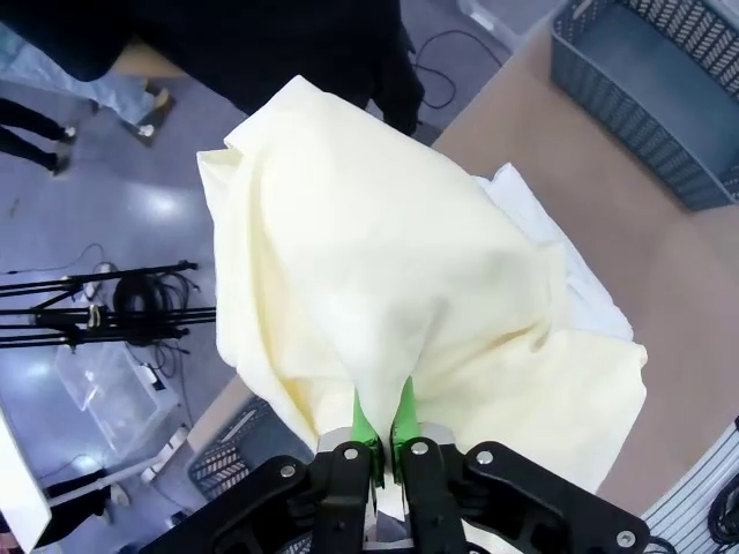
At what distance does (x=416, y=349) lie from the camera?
0.13m

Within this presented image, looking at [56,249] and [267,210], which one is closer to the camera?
[267,210]

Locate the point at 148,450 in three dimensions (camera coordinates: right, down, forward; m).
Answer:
(-1.134, 0.894, 1.827)

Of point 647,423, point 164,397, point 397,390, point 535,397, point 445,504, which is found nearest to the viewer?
point 445,504

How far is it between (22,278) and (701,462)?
347.6 cm

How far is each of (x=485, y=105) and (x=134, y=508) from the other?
2.59 metres

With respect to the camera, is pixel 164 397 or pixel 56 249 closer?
pixel 164 397

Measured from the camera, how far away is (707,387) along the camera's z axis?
16.63 inches

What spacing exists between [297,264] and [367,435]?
2.30 inches

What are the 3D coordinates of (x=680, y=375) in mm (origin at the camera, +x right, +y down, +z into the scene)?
(418, 131, 437)

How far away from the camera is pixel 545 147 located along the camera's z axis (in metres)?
0.49

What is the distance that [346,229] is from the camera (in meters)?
0.13

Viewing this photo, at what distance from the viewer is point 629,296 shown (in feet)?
1.51

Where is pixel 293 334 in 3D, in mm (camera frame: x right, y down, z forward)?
(-26, 20, 143)

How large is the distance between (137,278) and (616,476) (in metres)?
2.02

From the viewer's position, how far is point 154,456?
1807mm

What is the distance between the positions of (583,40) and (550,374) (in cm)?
54.2

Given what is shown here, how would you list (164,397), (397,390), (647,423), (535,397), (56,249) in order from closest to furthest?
(397,390), (535,397), (647,423), (164,397), (56,249)

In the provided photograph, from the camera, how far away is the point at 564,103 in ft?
1.59

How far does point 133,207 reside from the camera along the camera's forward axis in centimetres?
185.5

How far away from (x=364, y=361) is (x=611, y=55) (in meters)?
0.58

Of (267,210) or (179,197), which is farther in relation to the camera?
(179,197)

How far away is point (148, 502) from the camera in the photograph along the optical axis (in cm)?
185.9
